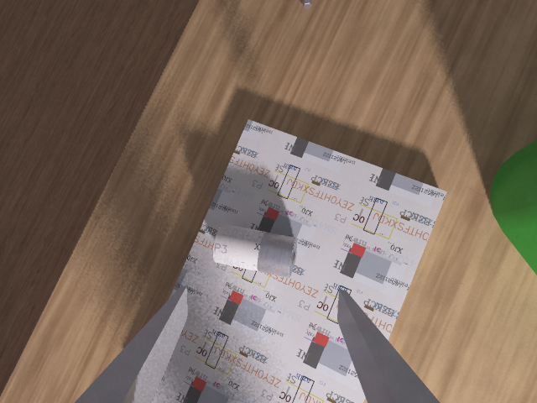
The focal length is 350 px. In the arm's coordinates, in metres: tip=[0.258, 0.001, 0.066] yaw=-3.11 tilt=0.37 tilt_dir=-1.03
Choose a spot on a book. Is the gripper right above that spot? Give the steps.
Book: at (295, 316)
Where the gripper would land: (281, 289)
Offset right in the picture ≈ 0.009 m
Offset up in the picture ≈ -0.017 m
Picture right, in the arm's axes = (cos(yaw), sin(yaw)) = (cos(-3.11), sin(-3.11)) = (-1.000, -0.032)
Picture up, in the arm's axes = (-sin(yaw), cos(yaw)) = (0.032, -1.000)
Move = offset right · picture right + offset up · picture up = 0.009 · (-1.000, -0.032) + (-0.017) · (0.032, -1.000) = (-0.010, 0.017) m
Goal = tip + move = (0.258, 0.001) + (-0.010, 0.017) = (0.248, 0.018) m
Distance to move = √((-0.010)² + 0.017²) = 0.01972 m
Lined up (within 0.02 m)? 0.01972 < 0.02, so yes
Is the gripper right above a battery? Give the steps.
Battery: at (255, 250)
Where the gripper would land: (281, 289)
Offset right in the picture ≈ -0.013 m
Offset up in the picture ≈ 0.025 m
Picture right, in the arm's axes = (cos(yaw), sin(yaw)) = (cos(-3.11), sin(-3.11)) = (-1.000, -0.032)
Picture up, in the arm's axes = (-sin(yaw), cos(yaw)) = (0.032, -1.000)
Move = offset right · picture right + offset up · picture up = -0.013 · (-1.000, -0.032) + 0.025 · (0.032, -1.000) = (0.014, -0.025) m
Goal = tip + move = (0.258, 0.001) + (0.014, -0.025) = (0.272, -0.024) m
Distance to move = √(0.014² + (-0.025)²) = 0.029 m
Lined up (within 0.02 m)? 0.029 ≥ 0.02, so no
